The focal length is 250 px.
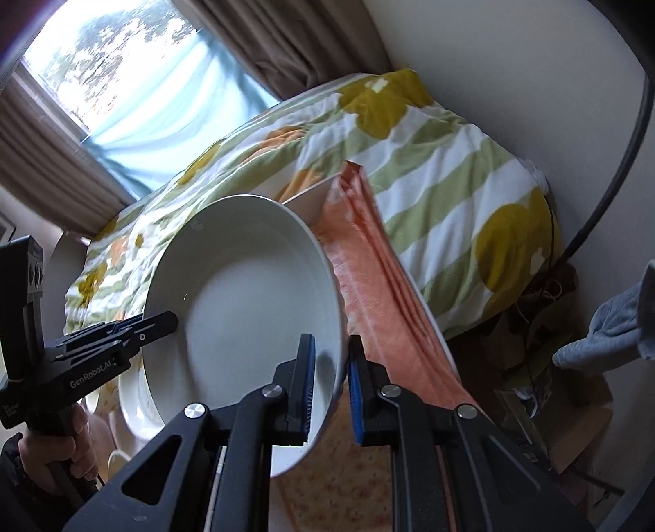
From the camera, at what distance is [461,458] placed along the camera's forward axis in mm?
50

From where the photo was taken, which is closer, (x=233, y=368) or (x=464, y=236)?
(x=233, y=368)

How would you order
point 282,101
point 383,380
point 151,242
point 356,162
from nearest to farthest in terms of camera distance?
point 383,380 < point 356,162 < point 151,242 < point 282,101

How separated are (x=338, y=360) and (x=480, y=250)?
0.34 meters

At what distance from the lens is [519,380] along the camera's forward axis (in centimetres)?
49.9

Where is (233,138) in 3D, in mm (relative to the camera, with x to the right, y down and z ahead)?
(-367, -543, 810)

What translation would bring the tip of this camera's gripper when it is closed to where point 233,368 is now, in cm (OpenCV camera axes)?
(-6.4, 2.3, 2.4)

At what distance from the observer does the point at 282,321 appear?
14.6 centimetres

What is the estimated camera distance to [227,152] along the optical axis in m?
0.79

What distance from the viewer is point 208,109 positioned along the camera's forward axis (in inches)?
38.75

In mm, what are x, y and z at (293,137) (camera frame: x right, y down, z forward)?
(-109, -443, 688)

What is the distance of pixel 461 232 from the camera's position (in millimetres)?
356

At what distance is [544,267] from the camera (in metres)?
0.35

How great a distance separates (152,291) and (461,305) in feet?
1.35

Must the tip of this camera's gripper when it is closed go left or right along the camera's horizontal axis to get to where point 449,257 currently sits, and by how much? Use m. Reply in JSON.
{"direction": "right", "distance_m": 0.187}

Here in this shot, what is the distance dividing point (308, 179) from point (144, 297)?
656 mm

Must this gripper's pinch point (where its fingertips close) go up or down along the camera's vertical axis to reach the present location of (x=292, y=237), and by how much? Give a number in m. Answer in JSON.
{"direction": "up", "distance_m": 0.060}

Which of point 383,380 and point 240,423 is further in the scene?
point 383,380

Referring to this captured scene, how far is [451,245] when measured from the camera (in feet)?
1.18

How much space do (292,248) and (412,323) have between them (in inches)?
3.15

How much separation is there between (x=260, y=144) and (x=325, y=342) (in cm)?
80.7

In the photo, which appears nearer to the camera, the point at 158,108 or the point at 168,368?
the point at 168,368

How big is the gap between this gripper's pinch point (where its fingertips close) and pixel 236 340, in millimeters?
70

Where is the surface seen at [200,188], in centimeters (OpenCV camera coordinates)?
(-47.6, -34.1, 80.4)

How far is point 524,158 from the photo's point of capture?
445 mm

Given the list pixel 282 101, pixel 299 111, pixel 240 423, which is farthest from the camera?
pixel 282 101

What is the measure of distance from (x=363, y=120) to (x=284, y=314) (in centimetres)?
55.2
